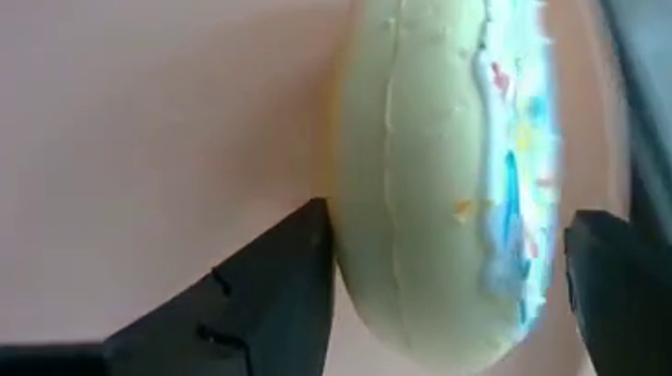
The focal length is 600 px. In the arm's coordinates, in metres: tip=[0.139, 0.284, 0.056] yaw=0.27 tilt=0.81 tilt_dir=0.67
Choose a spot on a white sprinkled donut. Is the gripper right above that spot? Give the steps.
White sprinkled donut: at (444, 172)
Where the gripper would land: (458, 228)
Gap right in the picture ≈ -0.016 m
Gap up in the picture ≈ 0.013 m
Picture right, in the arm's axes = (cos(yaw), sin(yaw)) = (cos(0.27), sin(0.27)) = (0.964, 0.267)
Picture up, in the arm's axes = (-sin(yaw), cos(yaw)) = (-0.267, 0.964)
Move = gap right * picture right + gap up * picture up = -0.016 * (0.964, 0.267) + 0.013 * (-0.267, 0.964) = (-0.019, 0.008) m
New position = tip + move = (0.139, 0.284) + (-0.019, 0.008) = (0.120, 0.292) m
Length of the move = sqrt((-0.019)^2 + 0.008^2) = 0.021 m
Lined up (within 0.02 m)? 0.021 >= 0.02, so no
